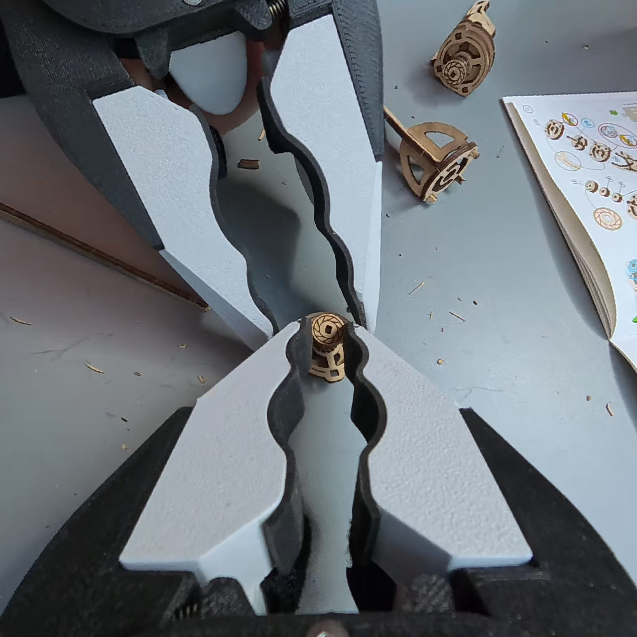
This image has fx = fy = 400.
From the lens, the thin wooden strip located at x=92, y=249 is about 17 centimetres away.
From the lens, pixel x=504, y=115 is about 24 centimetres away.
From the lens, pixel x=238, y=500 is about 7 centimetres away.
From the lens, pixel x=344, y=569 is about 14 centimetres away.
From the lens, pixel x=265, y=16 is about 12 centimetres away.
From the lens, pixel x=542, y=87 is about 26 centimetres away.
